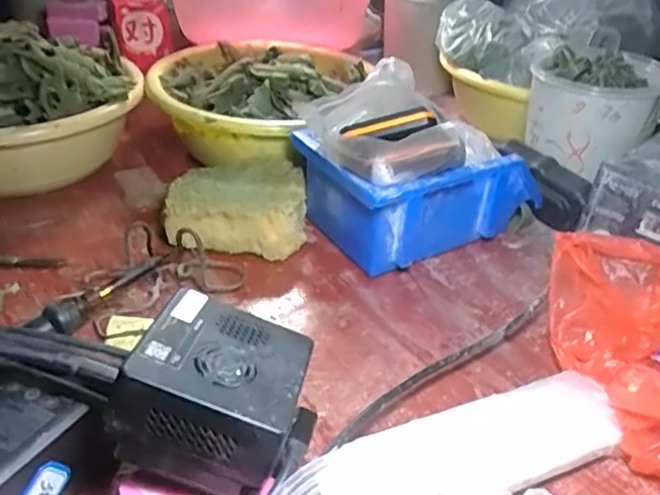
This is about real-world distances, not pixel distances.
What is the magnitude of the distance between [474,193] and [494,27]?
0.253 metres

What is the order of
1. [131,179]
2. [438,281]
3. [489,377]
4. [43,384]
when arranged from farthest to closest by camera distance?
1. [131,179]
2. [438,281]
3. [489,377]
4. [43,384]

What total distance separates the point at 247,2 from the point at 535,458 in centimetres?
56.7

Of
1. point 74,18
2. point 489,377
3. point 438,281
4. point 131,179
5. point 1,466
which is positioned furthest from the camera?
point 74,18

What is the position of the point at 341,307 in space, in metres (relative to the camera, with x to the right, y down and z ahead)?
(0.008, 0.043, 0.436)

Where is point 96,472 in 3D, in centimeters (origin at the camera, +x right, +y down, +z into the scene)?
(-11.8, 11.4, 31.5)

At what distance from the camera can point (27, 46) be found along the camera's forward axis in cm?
50.9

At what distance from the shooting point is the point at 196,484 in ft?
0.905

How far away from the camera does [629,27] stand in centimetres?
64.9

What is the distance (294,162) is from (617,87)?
27.5 cm

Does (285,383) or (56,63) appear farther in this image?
(56,63)

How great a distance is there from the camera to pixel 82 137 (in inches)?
20.11

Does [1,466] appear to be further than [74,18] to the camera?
No

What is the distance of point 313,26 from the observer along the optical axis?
0.725 meters

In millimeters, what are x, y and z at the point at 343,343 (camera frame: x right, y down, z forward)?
(9, 64, 406)

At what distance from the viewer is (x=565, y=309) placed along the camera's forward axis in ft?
1.282

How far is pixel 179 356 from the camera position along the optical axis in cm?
27.4

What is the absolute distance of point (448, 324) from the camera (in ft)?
1.399

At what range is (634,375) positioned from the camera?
1.119 feet

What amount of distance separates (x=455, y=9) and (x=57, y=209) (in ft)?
1.529

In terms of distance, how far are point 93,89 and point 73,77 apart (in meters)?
0.018

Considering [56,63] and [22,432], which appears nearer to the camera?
[22,432]

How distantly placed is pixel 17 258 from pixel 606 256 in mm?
428
